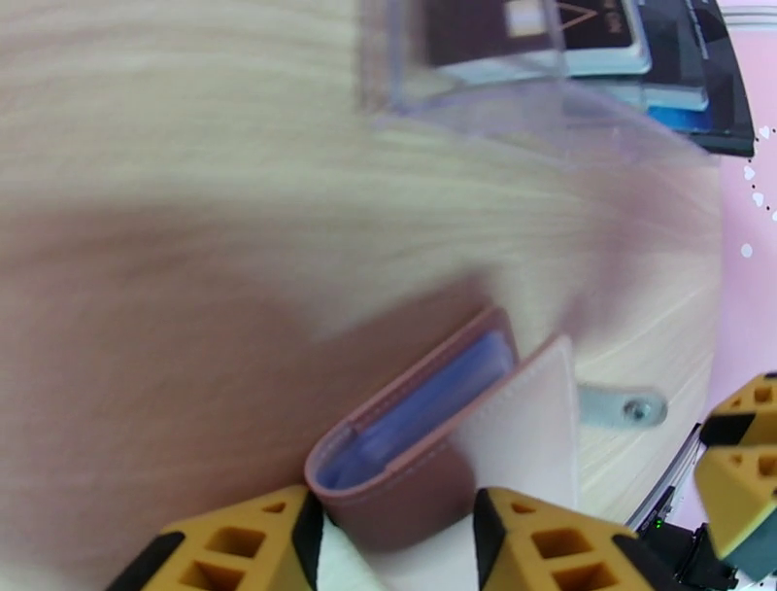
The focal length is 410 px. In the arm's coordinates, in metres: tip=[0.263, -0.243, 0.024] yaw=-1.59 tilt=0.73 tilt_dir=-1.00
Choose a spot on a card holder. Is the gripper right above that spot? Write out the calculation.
Card holder: pixel (456, 428)
Spot straight below the gripper: (400, 504)
Offset right in the image ~ 0.008 m
Offset up in the image ~ 0.021 m
Image right, in the arm's axes = (cos(yaw), sin(yaw)) = (cos(-1.59), sin(-1.59)) = (-0.019, -1.000)
Image up, in the arm's axes = (-sin(yaw), cos(yaw)) = (1.000, -0.019)
Move = offset right * image right + offset up * image up = 0.008 * (-0.019, -1.000) + 0.021 * (1.000, -0.019) = (0.021, -0.008) m
Goal = tip + move = (0.263, -0.243) + (0.021, -0.008) = (0.284, -0.251) m
Distance to move = sqrt(0.021**2 + (-0.008)**2) = 0.022 m
Lined up (within 0.02 m)? 0.022 >= 0.02, so no
